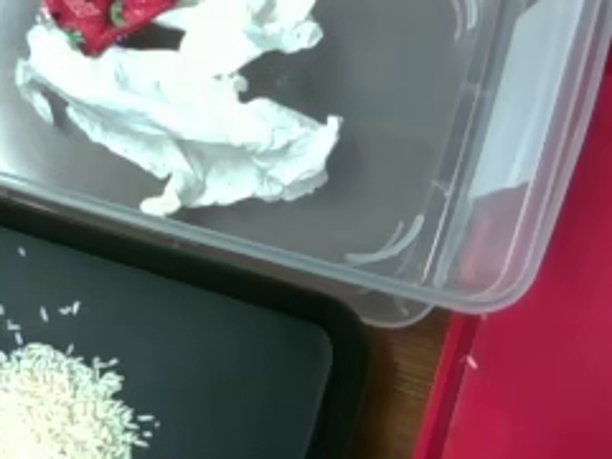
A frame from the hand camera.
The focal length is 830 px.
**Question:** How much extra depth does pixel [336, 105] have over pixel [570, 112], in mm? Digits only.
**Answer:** 95

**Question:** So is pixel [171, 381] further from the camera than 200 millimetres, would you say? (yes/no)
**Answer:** Yes

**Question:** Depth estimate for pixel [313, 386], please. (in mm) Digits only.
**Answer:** 373

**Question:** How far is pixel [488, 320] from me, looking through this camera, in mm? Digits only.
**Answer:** 383

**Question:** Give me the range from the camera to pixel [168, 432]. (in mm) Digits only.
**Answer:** 363

